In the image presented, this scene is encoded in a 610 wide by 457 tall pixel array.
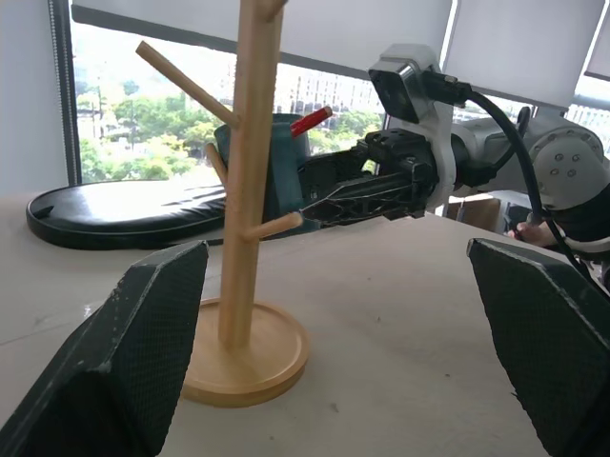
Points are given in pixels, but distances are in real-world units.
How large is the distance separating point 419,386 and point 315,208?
16.4cm

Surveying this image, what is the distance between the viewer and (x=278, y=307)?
0.355 metres

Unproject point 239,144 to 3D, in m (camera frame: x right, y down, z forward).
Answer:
(-0.042, -0.055, 0.243)

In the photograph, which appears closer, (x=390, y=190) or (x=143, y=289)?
(x=143, y=289)

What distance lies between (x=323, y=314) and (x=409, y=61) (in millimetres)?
239

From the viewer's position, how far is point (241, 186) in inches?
9.89

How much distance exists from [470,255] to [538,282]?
28 millimetres

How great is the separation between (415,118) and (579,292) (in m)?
0.232

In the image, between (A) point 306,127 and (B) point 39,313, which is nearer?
(A) point 306,127

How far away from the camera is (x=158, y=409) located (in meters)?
0.069

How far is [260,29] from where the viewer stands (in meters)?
0.216

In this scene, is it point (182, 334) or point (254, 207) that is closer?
point (182, 334)

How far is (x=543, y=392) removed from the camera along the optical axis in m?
0.070

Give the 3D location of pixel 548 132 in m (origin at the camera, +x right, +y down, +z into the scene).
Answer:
(0.192, -0.077, 0.296)

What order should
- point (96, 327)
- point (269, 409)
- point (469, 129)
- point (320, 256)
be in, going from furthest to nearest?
point (320, 256), point (469, 129), point (269, 409), point (96, 327)

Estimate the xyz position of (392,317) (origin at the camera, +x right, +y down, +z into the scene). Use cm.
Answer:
(8.8, 8.9, 38.5)

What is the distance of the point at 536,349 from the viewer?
0.073 metres

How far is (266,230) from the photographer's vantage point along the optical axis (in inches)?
9.86

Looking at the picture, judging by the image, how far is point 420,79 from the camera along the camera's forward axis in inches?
10.22

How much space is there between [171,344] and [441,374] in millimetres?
291

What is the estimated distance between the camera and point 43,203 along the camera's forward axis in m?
0.536

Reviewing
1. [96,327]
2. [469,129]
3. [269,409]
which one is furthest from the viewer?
[469,129]

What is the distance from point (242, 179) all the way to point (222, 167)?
0.098ft
